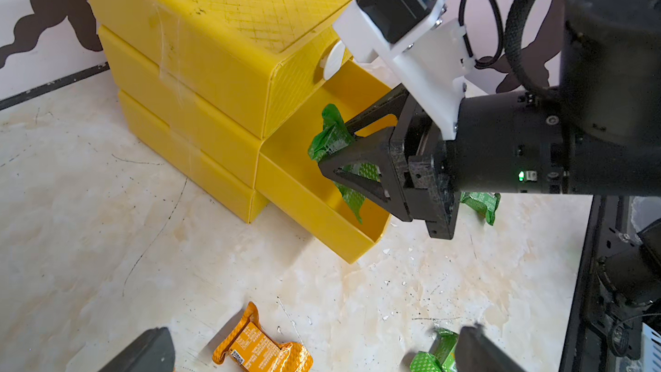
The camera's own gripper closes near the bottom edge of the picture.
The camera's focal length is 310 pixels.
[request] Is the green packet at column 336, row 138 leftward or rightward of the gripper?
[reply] Right.
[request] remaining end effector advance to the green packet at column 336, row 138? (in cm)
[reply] 17.0 cm.
